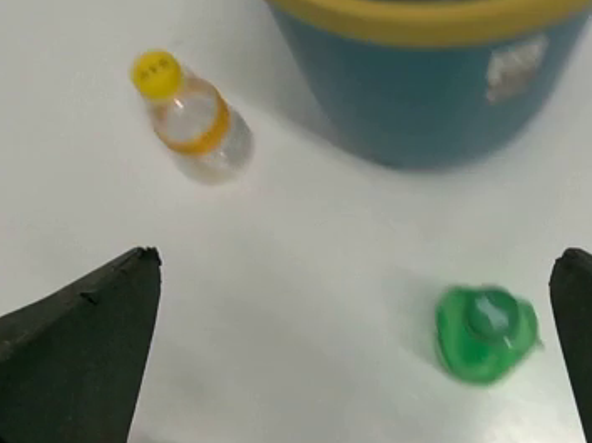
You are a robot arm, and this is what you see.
How far forward until the jaws are level with the green bottle in centimetres?
8 centimeters

Give the horizontal offset in the image from the fingertips to the green bottle. Use centimetres.
Right by 7 centimeters

